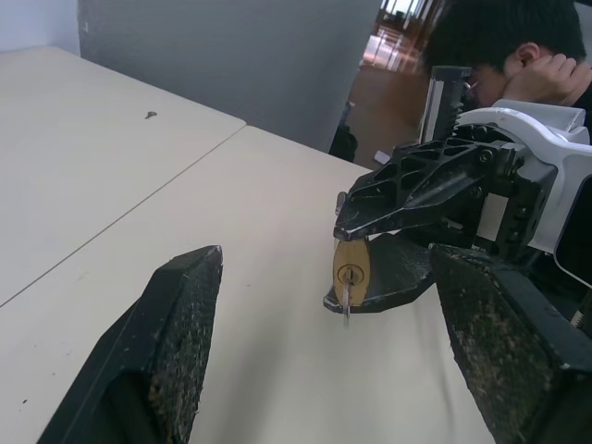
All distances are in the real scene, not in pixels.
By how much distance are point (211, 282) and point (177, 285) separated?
2.4cm

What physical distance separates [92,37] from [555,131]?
0.757m

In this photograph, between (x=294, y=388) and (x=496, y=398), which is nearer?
(x=496, y=398)

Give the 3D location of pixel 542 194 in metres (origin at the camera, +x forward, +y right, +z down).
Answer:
(0.126, 0.086, -0.010)

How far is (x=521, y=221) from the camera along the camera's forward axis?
0.126 meters

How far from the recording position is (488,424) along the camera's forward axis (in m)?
0.073

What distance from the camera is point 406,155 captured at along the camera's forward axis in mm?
120

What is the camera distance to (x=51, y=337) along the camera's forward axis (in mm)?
222

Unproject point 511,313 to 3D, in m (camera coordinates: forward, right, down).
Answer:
(0.065, 0.039, 0.016)

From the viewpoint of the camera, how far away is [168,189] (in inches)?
14.98

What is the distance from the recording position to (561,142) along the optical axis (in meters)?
0.132

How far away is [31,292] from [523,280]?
0.283m

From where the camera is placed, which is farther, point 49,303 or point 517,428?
point 49,303

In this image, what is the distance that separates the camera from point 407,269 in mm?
124

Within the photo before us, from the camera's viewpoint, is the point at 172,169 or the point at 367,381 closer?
the point at 367,381

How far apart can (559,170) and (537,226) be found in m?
0.023

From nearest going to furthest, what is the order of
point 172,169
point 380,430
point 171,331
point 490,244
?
point 171,331 → point 490,244 → point 380,430 → point 172,169

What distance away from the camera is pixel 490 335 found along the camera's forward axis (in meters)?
0.071

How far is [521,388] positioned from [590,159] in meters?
0.103

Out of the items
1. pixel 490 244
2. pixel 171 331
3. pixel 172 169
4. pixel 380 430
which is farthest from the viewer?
pixel 172 169

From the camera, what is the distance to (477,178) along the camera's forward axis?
0.126m

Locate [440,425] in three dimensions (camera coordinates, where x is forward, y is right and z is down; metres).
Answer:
(0.247, 0.099, 0.139)

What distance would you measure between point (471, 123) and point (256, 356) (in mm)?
193
